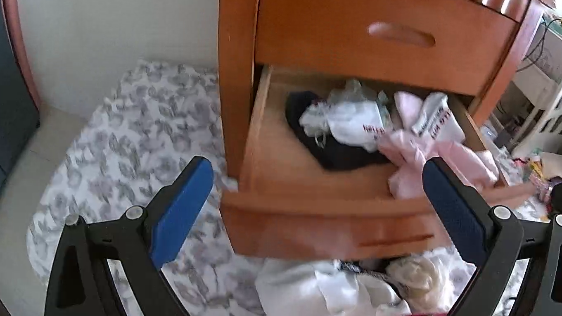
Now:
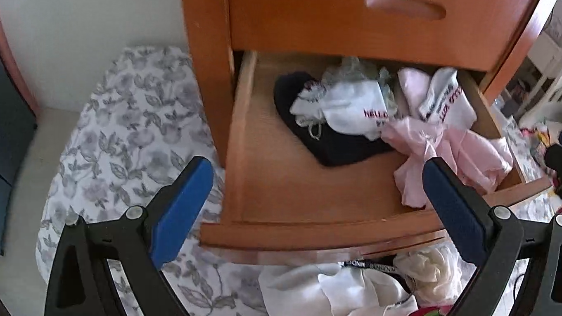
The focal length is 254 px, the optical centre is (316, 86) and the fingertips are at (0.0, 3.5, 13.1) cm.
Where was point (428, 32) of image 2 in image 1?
[421, 58]
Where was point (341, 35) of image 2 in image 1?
[347, 56]
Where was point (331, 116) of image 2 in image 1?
[334, 126]
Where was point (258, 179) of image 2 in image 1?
[269, 175]
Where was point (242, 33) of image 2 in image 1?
[265, 48]
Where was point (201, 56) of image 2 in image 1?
[228, 64]
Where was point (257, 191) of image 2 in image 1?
[267, 183]
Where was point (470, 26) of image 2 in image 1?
[456, 53]
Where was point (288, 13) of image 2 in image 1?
[305, 35]
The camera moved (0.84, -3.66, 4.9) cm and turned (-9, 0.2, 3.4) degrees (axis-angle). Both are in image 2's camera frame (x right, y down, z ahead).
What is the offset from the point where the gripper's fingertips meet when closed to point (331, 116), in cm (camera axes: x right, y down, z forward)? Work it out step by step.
Same point in image 1: (334, 126)
Lens distortion: small
With the camera's turn undone = (334, 126) rotated by (9, -0.2, -3.4) degrees = (334, 85)
Shift in y = 85 - 116 = -31 px
Pixels from centre = 85 - 86 = -1 px
Depth = (focal length * move down - pixels from centre * move ahead) / shift = (254 * (-3.66) - (-1) * 4.9) / (-31) = (-929.64 - (-4.9)) / (-31) = -924.74 / (-31) = 29.8 cm
Right of the camera = (x - centre x) * depth / focal length = (331 - 316) * 29.8 / 254 = 1.8 cm
Down from the camera = (y - centre y) * depth / focal length = (116 - 86) * 29.8 / 254 = 3.5 cm
From the fingertips = (right, down, depth) - fingertips = (1.8, 3.5, 29.8) - (0.0, 3.5, 13.1) = (1.8, 0.0, 16.7) cm
Between the fingers? no
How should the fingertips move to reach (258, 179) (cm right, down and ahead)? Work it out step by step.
Same point in image 1: (269, 175)
Lens distortion: small
With the camera's turn undone = (269, 175) rotated by (9, -0.2, -3.4) degrees = (274, 135)
Shift in y = 135 - 179 = -44 px
Pixels from centre = 135 - 86 = 49 px
Depth = (focal length * move down - pixels from centre * move ahead) / shift = (254 * (-3.66) - 49 * 4.9) / (-44) = (-929.64 - 240.1) / (-44) = -1169.74 / (-44) = 26.6 cm
Right of the camera ≈ -6.4 cm
Down from the camera ≈ 10.4 cm
From the fingertips = (right, down, depth) - fingertips = (-6.4, 10.4, 26.6) - (0.0, 3.5, 13.1) = (-6.4, 6.9, 13.5) cm
Between the fingers? no
